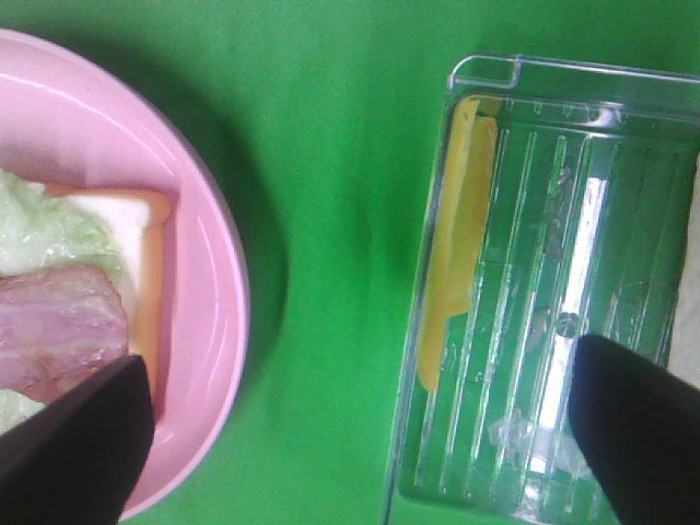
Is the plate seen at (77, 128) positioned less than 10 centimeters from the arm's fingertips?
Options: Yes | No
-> No
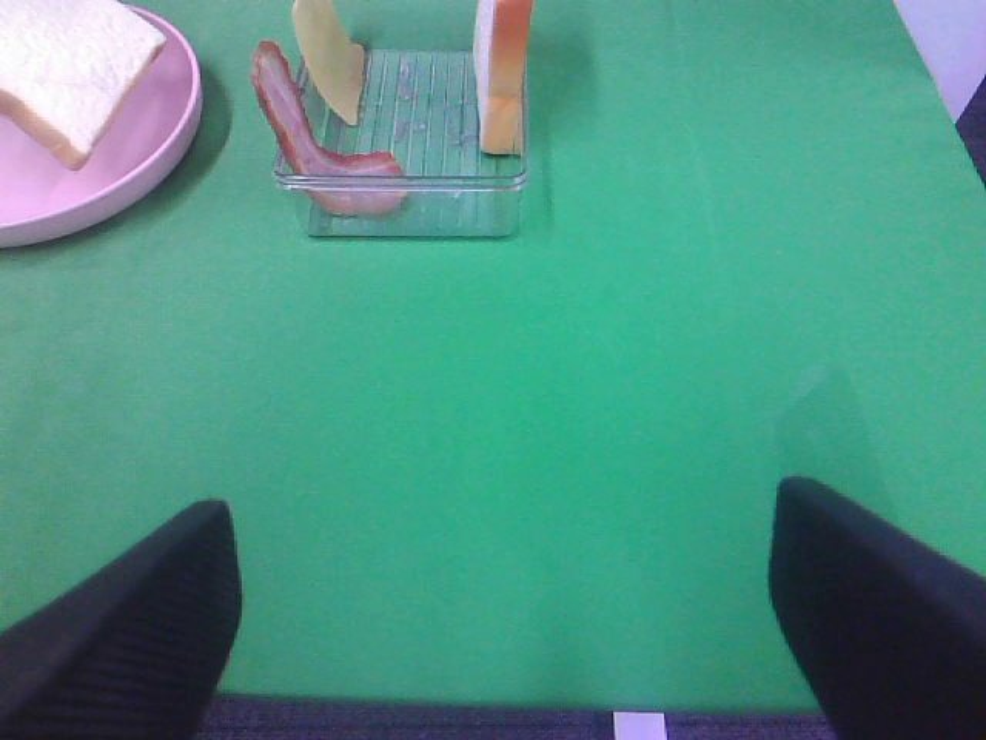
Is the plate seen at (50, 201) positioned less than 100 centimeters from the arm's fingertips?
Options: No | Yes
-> Yes
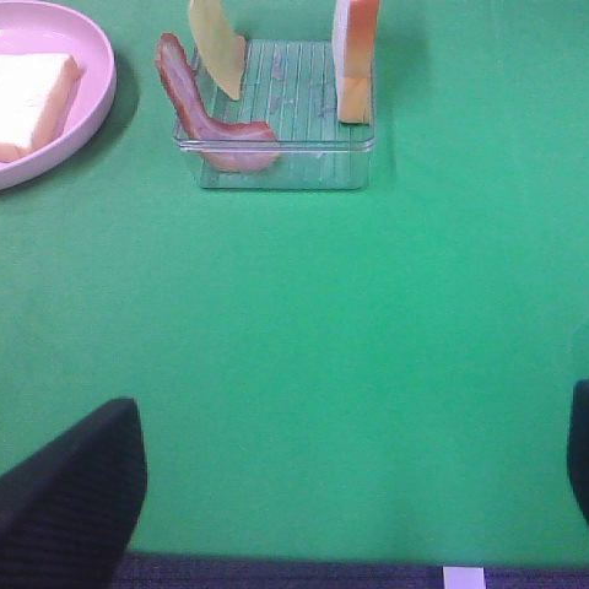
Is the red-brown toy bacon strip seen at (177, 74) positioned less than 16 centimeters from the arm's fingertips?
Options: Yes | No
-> No
